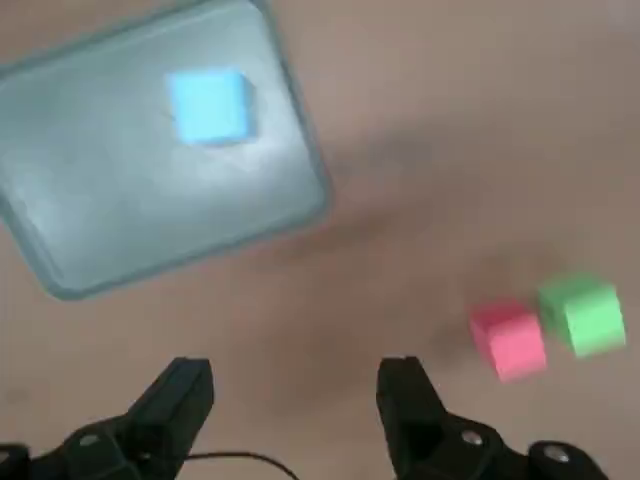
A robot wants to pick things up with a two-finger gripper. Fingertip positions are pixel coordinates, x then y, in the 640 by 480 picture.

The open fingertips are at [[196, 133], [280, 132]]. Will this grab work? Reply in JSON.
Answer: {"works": false, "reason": "finger_hits_object"}

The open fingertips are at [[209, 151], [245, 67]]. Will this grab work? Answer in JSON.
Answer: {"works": true}

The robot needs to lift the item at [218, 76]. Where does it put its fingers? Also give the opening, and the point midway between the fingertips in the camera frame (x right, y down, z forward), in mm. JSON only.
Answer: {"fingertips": [[173, 111], [258, 106]], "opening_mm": 83, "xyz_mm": [-105, -133, 379]}

